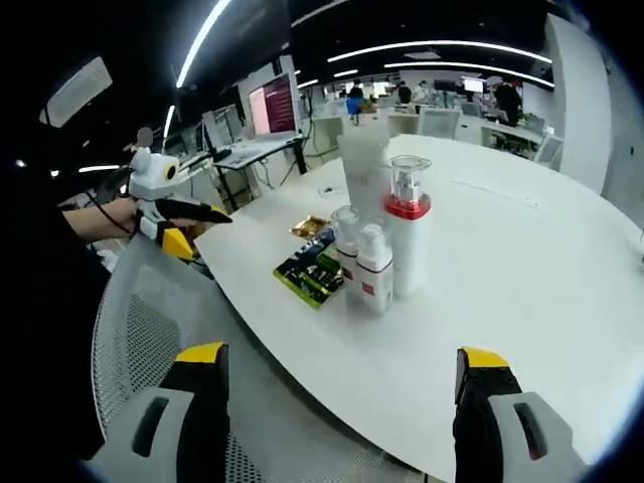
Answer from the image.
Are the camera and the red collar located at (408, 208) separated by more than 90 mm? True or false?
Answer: true
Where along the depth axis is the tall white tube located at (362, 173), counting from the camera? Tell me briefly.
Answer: 202 mm, roughly.
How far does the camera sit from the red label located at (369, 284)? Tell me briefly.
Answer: Approximately 205 mm.
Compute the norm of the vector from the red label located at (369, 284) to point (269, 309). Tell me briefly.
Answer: Roughly 154 mm in a straight line.
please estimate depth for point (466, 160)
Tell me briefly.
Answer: 635 mm from the camera.
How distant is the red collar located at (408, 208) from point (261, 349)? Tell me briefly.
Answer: I'd say 252 mm.
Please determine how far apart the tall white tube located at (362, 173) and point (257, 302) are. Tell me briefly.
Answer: Roughly 229 mm.
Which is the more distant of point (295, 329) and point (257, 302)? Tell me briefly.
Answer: Point (257, 302) sits farther back.
